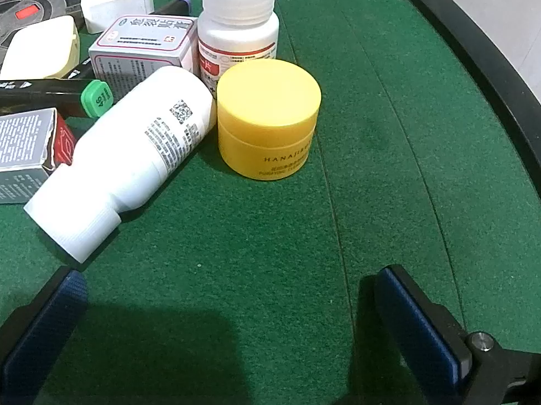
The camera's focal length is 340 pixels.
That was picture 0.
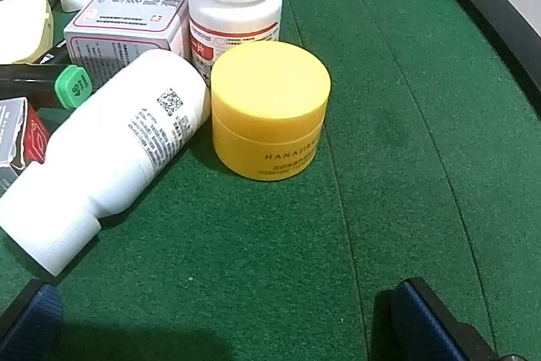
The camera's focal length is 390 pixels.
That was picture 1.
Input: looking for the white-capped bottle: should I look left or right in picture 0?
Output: left
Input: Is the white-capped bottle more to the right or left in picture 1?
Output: left
